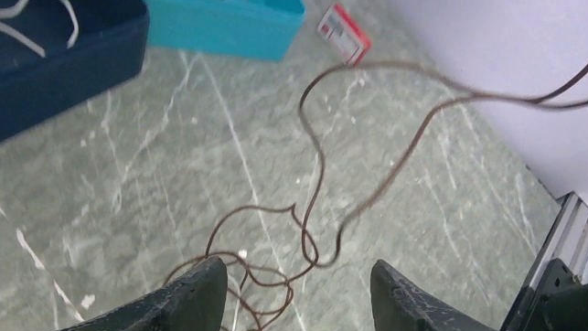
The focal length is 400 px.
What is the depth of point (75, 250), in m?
0.259
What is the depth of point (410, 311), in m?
0.093
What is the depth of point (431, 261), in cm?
41.3
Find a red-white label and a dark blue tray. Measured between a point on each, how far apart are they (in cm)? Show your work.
Red-white label: pixel (339, 30), depth ≈ 48.9 cm
Dark blue tray: pixel (30, 87), depth ≈ 25.2 cm
Offset across the image ≈ 26.2 cm
Depth offset = 48.9 − 25.2 = 23.7 cm
Straight-line distance = √(offset across the image² + depth offset²) = √(26.2² + 23.7²) = 35.3 cm
